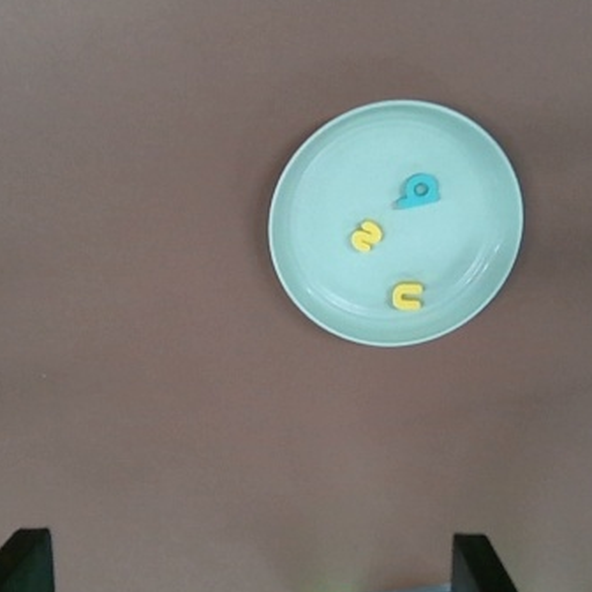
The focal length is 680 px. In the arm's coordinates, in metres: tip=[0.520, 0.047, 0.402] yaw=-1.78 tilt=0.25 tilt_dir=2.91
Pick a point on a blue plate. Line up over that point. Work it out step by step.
Blue plate: pixel (395, 219)
Where the gripper would land: (286, 199)
Error right in the image ≈ 0.087 m
Error up in the image ≈ -0.020 m
Image right, in the arm's axes = (cos(yaw), sin(yaw)) = (cos(-1.78), sin(-1.78)) = (-0.208, -0.978)
Image up, in the arm's axes = (-sin(yaw), cos(yaw)) = (0.978, -0.208)
Move = error right × image right + error up × image up = 0.087 × (-0.208, -0.978) + (-0.020) × (0.978, -0.208) = (-0.038, -0.081) m
Goal = tip + move = (0.520, 0.047) + (-0.038, -0.081) = (0.482, -0.034) m
Distance to move = √((-0.038)² + (-0.081)²) = 0.089 m
Lined up before moving (within 0.02 m)? 0.089 ≥ 0.02, so no
